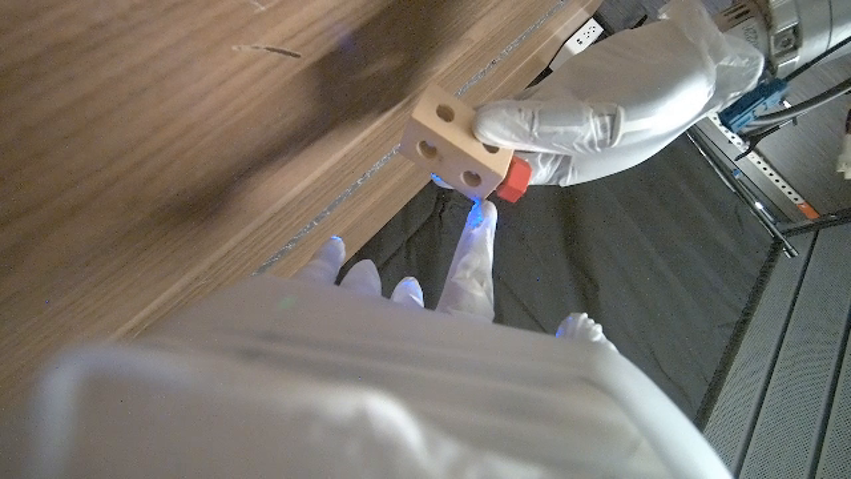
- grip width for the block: 3.3cm.
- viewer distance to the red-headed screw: 16.8cm.
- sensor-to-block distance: 15.6cm.
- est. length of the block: 5.7cm.
